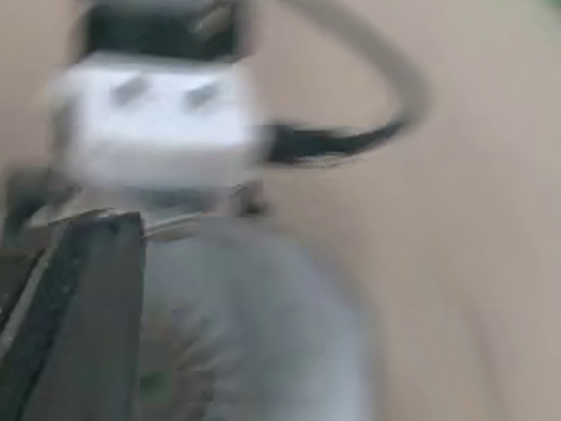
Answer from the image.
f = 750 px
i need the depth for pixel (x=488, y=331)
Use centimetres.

36.1

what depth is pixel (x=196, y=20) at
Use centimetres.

25.3

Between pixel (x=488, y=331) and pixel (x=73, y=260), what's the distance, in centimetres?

31.2

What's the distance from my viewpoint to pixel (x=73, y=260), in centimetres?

7.8

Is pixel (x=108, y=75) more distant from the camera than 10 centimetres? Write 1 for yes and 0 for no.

1

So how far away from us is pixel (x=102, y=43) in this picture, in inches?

9.8

